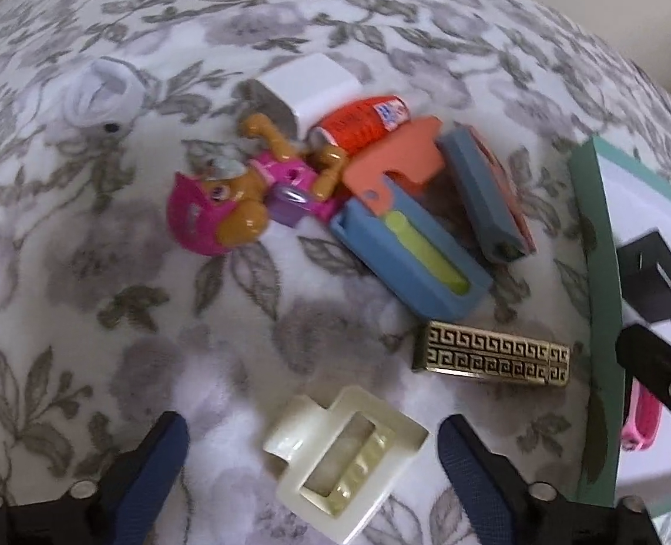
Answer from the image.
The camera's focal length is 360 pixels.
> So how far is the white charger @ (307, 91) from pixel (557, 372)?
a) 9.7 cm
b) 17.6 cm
b)
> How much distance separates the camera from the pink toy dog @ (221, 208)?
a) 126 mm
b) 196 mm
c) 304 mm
a)
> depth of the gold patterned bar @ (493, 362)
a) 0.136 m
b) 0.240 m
a)
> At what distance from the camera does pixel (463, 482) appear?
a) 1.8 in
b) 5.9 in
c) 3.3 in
c)
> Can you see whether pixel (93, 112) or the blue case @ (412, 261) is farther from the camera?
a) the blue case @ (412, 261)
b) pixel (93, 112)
b)
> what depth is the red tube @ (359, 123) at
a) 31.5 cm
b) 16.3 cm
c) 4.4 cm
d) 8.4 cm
b)
